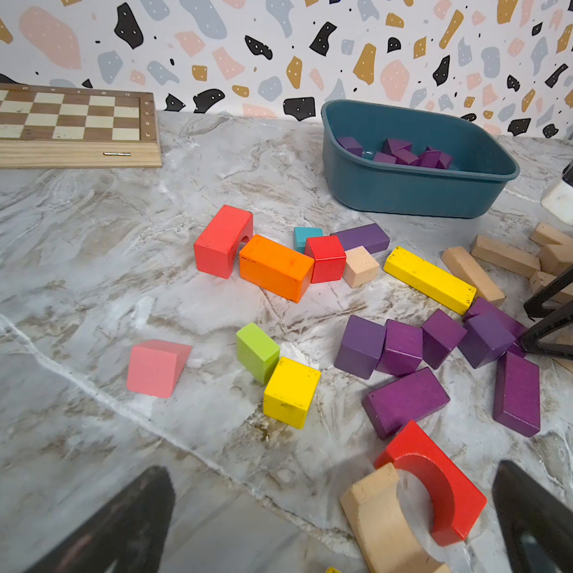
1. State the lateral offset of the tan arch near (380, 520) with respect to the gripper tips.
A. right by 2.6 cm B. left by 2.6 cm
A. right by 2.6 cm
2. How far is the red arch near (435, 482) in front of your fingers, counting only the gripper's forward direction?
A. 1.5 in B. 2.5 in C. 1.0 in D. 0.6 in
B. 2.5 in
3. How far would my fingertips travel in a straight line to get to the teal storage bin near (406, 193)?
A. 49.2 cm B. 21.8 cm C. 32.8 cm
C. 32.8 cm
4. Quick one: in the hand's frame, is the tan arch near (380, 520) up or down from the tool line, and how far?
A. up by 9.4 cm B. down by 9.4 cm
B. down by 9.4 cm
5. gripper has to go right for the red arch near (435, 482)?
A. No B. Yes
B. Yes
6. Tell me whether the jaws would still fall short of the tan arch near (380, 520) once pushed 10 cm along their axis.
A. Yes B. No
B. No
